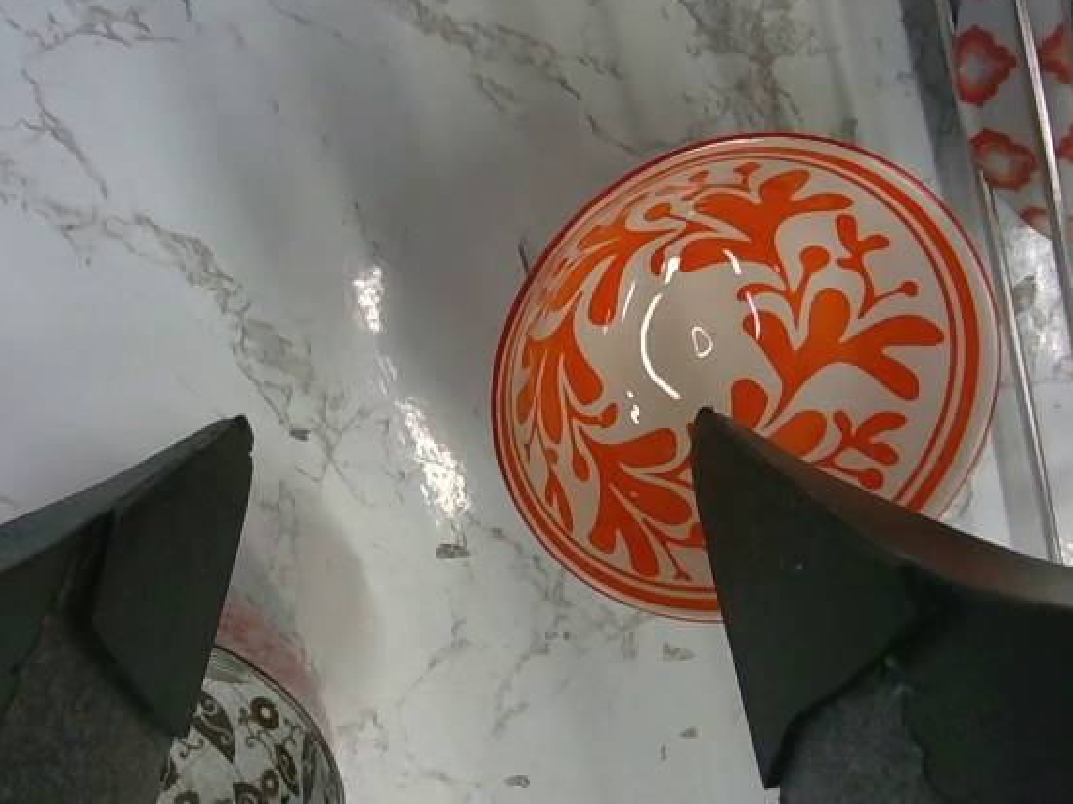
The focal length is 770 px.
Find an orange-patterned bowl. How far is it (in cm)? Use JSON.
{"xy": [745, 370], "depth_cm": 21.6}
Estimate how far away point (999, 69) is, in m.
0.172
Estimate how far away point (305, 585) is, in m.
0.244
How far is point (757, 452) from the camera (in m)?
0.119
